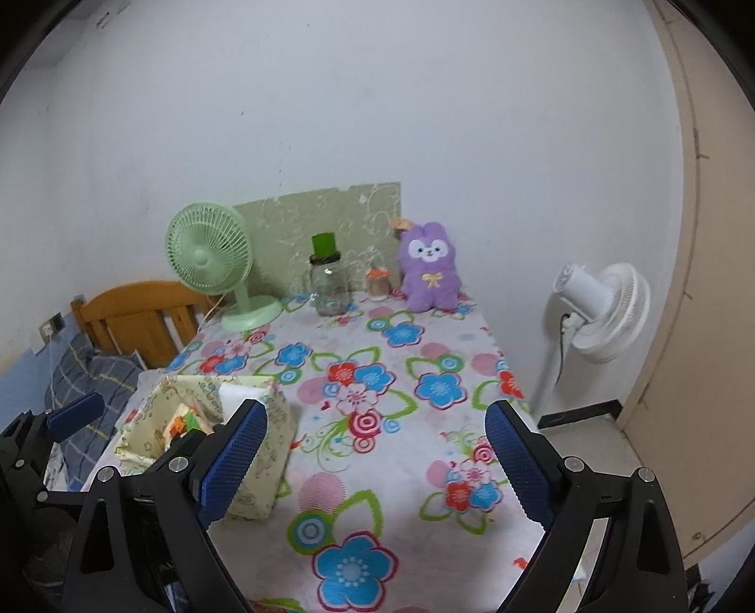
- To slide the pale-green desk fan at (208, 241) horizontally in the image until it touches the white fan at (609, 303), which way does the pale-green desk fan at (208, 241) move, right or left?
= right
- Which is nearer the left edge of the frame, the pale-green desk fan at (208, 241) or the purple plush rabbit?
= the pale-green desk fan
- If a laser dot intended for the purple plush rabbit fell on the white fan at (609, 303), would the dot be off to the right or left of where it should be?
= right
